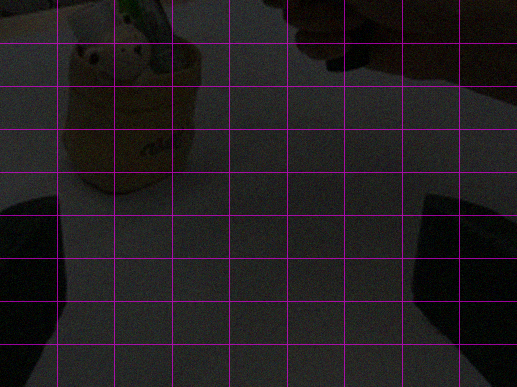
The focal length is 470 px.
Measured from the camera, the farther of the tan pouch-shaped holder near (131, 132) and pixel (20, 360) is the tan pouch-shaped holder near (131, 132).
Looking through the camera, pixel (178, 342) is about 8.6 in away.
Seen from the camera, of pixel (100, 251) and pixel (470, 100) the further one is pixel (470, 100).
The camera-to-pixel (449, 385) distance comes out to 9.3 in.
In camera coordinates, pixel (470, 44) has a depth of 9.5 in.
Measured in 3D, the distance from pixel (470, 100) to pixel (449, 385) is 13.7 in.
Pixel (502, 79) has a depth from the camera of 9.9 in.
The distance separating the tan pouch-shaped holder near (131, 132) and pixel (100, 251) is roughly 2.7 in.
